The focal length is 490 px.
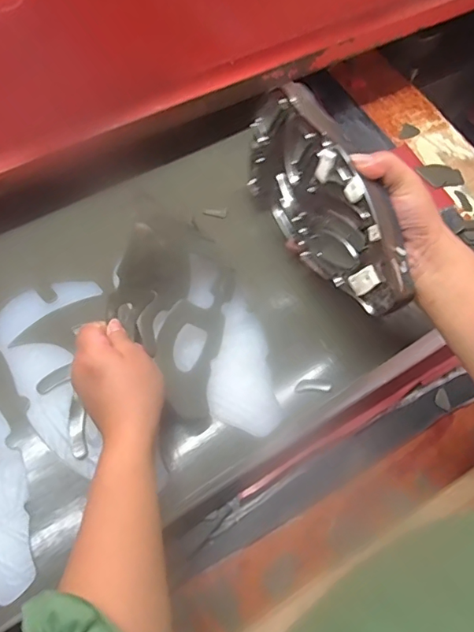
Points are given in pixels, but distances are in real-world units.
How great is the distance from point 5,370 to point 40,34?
1.094 ft

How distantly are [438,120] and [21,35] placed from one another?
54.6 cm

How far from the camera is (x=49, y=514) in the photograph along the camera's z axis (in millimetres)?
413

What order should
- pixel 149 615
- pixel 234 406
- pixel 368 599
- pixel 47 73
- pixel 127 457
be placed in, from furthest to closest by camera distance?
pixel 47 73 > pixel 234 406 > pixel 127 457 > pixel 149 615 > pixel 368 599

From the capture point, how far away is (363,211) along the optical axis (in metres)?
0.40

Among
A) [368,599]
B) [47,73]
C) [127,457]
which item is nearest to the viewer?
[368,599]

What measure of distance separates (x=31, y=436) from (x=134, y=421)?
0.12 meters

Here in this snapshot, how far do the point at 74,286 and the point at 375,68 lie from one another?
56.4 centimetres

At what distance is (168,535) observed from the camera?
428mm

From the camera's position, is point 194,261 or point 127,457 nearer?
point 127,457

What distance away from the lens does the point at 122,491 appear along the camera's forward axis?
1.140ft

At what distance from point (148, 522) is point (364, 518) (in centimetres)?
21.0

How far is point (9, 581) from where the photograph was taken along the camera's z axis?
0.39 metres

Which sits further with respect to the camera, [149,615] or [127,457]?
[127,457]

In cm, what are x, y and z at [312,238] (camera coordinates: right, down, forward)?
(7.3, -7.4, 46.9)

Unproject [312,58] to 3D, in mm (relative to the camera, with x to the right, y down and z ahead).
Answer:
(91, -308, 587)

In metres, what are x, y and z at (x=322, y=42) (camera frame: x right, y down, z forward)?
(0.101, -0.322, 0.579)

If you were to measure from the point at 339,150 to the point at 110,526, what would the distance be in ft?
1.10

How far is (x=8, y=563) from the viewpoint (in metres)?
0.39

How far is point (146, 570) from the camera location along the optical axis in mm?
317

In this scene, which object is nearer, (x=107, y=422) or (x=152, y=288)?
(x=107, y=422)

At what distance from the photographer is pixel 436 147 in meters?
0.68

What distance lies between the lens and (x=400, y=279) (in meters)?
0.40
